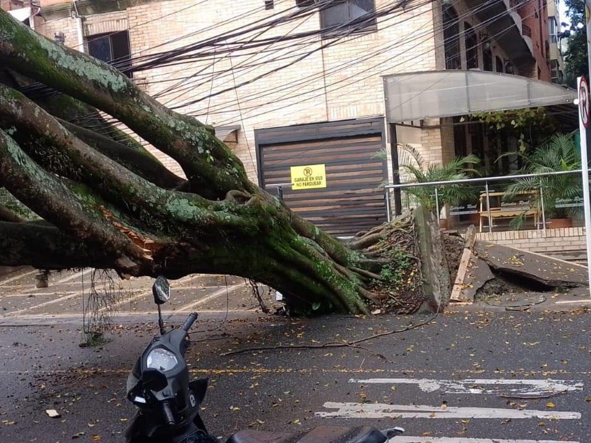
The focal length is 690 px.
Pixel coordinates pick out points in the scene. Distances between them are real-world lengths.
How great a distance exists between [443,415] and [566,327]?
2973 millimetres

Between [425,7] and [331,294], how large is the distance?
10089 mm

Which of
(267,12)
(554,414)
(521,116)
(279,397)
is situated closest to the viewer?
(554,414)

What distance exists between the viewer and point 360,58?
646 inches

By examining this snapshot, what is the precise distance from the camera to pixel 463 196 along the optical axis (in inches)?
526

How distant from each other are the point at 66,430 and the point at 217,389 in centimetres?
138

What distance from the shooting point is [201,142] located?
25.4 feet

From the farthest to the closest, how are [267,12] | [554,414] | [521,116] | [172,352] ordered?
[267,12] > [521,116] > [554,414] > [172,352]

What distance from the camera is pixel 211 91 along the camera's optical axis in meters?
17.3

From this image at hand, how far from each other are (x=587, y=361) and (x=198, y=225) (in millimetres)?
3942

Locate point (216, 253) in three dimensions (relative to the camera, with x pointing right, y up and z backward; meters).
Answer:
(-0.85, -0.34, -7.46)

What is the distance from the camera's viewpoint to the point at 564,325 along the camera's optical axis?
7.67 m

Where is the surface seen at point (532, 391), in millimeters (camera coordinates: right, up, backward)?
(1930, -1388, -5573)

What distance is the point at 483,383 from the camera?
233 inches

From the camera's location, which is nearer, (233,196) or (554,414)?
(554,414)

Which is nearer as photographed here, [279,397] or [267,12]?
[279,397]

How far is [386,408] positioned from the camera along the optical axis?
18.1 ft

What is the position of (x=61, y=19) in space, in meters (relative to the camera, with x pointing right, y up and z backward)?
(-6.30, 5.47, -19.11)

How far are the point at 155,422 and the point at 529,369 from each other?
4.04 m

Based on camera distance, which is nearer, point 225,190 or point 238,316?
point 225,190

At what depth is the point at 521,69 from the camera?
29431 mm

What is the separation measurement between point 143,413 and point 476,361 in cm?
419

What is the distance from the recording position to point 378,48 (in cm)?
1630
